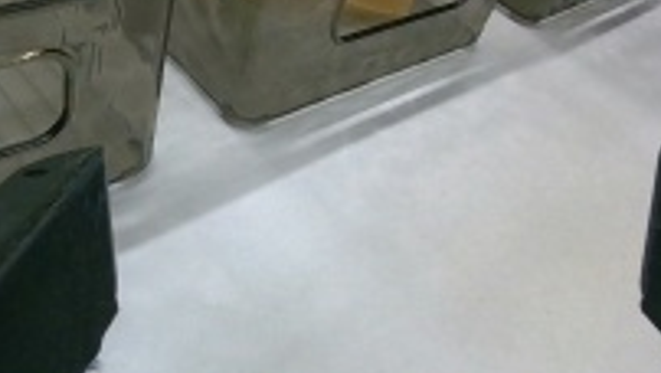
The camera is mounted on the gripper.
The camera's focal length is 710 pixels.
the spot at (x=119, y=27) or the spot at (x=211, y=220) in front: the spot at (x=119, y=27)
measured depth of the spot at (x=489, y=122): 30.4 cm
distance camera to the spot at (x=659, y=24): 41.6 cm
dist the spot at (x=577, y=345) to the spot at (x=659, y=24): 26.2 cm
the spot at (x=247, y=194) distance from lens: 24.1 cm
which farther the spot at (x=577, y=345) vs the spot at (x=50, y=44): the spot at (x=577, y=345)
